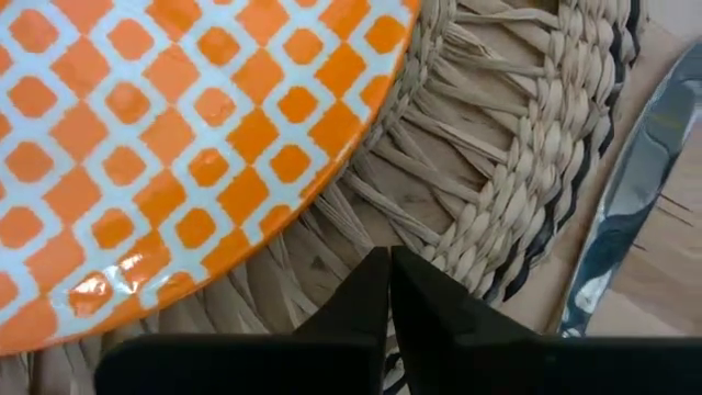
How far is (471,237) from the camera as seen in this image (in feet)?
0.361

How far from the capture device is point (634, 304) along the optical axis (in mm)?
118

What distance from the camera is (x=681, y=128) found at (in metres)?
0.120

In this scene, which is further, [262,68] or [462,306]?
[262,68]

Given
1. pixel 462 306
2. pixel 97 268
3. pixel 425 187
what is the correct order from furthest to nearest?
1. pixel 425 187
2. pixel 97 268
3. pixel 462 306

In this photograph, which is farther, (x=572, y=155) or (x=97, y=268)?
(x=572, y=155)

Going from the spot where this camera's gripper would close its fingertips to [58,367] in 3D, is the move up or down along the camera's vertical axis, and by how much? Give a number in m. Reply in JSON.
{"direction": "down", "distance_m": 0.032}

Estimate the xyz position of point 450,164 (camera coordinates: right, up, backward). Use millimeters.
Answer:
(31, 11, -114)

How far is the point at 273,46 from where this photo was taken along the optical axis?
97mm

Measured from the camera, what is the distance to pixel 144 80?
0.316 feet

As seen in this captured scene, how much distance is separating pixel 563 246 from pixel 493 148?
0.040m

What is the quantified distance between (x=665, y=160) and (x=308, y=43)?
0.123 meters

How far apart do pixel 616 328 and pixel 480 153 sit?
0.074 m

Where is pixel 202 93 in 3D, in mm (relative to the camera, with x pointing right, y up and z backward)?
(-41, 28, -96)

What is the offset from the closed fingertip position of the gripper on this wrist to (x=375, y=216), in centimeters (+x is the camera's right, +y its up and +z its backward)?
(-0.4, 1.3, -0.1)

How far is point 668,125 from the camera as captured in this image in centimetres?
12.0

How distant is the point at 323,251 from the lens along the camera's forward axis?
109mm

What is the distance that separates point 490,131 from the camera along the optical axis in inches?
4.61

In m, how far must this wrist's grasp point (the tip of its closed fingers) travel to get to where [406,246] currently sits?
0.007

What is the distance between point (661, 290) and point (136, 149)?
0.554ft

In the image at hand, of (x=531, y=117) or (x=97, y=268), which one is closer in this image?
(x=97, y=268)

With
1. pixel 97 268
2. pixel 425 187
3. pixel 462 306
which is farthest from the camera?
pixel 425 187

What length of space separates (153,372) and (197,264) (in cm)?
6.1

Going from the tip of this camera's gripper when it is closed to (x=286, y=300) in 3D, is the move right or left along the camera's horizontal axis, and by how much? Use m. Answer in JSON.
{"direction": "left", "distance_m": 0.031}

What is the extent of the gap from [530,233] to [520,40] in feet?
0.211

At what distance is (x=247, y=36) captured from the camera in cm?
9.6

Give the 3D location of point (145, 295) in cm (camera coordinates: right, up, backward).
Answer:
(-5.4, -2.5, -9.1)
